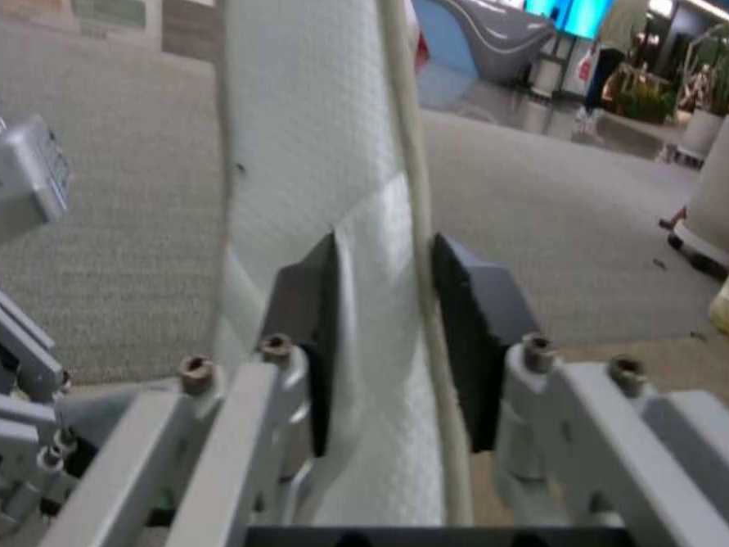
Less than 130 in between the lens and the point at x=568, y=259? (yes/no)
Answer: Yes.
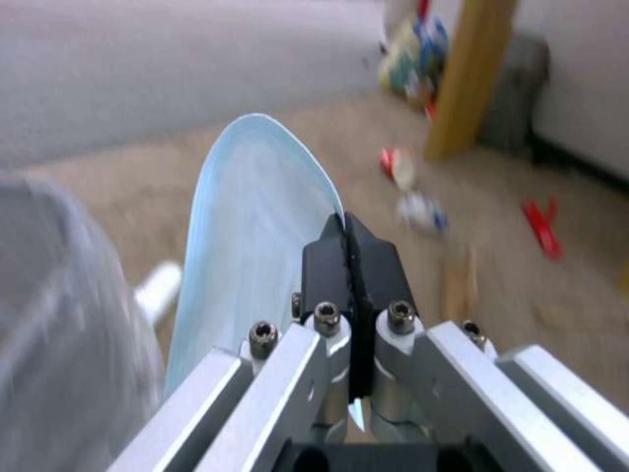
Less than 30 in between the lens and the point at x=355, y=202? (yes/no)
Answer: No.
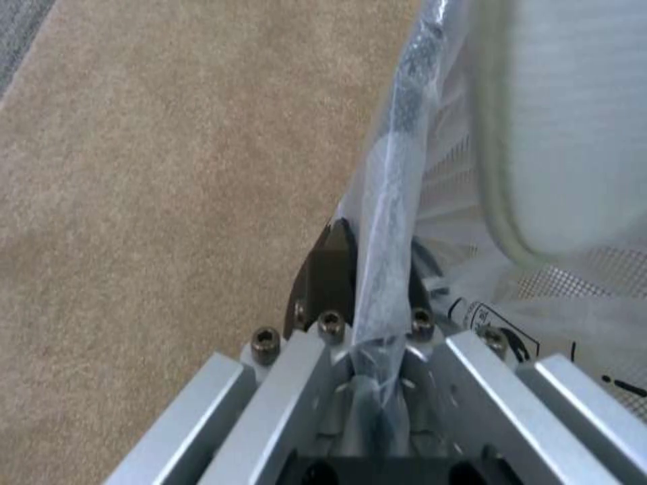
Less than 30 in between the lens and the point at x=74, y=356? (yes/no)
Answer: Yes.
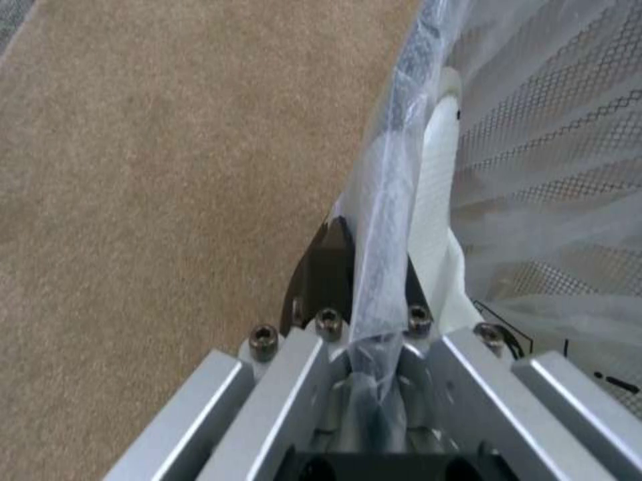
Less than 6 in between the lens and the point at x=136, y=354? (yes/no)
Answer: No.
